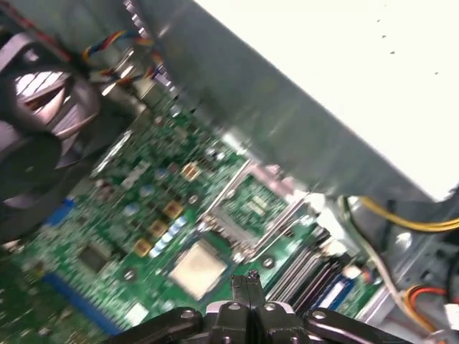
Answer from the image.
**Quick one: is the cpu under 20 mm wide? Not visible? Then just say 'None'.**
no

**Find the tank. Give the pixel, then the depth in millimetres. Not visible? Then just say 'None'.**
None

